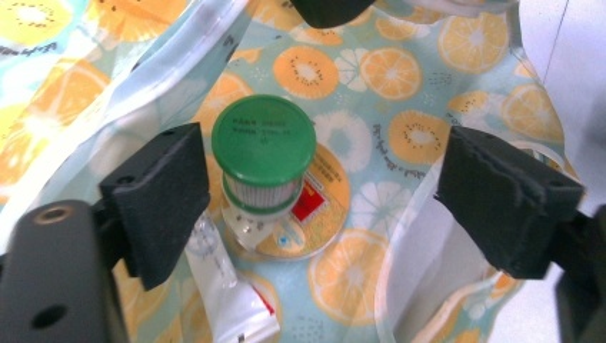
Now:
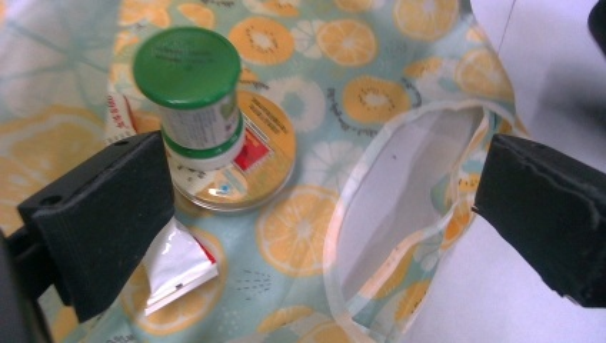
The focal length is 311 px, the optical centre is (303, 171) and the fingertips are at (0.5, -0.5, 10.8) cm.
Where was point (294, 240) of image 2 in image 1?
[346, 286]
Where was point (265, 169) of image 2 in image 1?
[321, 220]
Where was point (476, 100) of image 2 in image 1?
[525, 142]
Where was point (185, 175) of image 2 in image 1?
[243, 226]
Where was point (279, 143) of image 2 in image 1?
[333, 192]
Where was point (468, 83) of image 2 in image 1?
[515, 121]
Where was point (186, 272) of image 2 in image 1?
[247, 320]
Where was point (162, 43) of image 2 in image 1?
[238, 114]
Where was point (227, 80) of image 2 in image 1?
[303, 155]
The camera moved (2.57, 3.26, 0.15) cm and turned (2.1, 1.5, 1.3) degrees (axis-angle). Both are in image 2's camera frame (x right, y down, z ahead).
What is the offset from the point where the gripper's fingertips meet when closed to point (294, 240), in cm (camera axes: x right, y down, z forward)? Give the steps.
Same point in image 1: (346, 286)
Lens distortion: small
With the camera's turn undone = (346, 286) rotated by (-2.1, -1.5, -1.3) degrees = (341, 298)
Parallax in y = 298 - 240 = 58 px
Pixels from centre = 298 - 171 = 127 px
Depth = (focal length · move down - pixels from centre · move ahead) / parallax = (311 · 3.26 - 127 · 0.15) / 58 = (1013.86 - 19.05) / 58 = 994.81 / 58 = 17.2 cm
Right of the camera = (x - centre x) · depth / focal length = (294 - 303) · 17.2 / 311 = -0.5 cm
Down from the camera = (y - centre y) · depth / focal length = (240 - 171) · 17.2 / 311 = 3.8 cm
From the fingertips = (right, down, depth) - fingertips = (-0.5, 3.8, 17.2) - (0.5, -0.5, 10.8) = (-1.0, 4.3, 6.4) cm
If I closed now, would that point be between the fingertips? no
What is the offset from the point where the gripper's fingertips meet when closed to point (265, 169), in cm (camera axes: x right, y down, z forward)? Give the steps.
Same point in image 1: (321, 220)
Lens distortion: small
With the camera's turn undone = (321, 220) rotated by (-2.1, -1.5, -1.3) degrees = (314, 231)
Parallax in y = 231 - 169 = 62 px
Pixels from centre = 231 - 171 = 60 px
Depth = (focal length · move down - pixels from centre · move ahead) / parallax = (311 · 3.26 - 60 · 0.15) / 62 = (1013.86 - 9) / 62 = 1004.86 / 62 = 16.2 cm
Right of the camera = (x - centre x) · depth / focal length = (265 - 303) · 16.2 / 311 = -2.0 cm
Down from the camera = (y - centre y) · depth / focal length = (169 - 171) · 16.2 / 311 = -0.1 cm
From the fingertips = (right, down, depth) - fingertips = (-2.0, -0.1, 16.2) - (0.5, -0.5, 10.8) = (-2.5, 0.4, 5.4) cm
If I closed now, would that point be between the fingertips? no
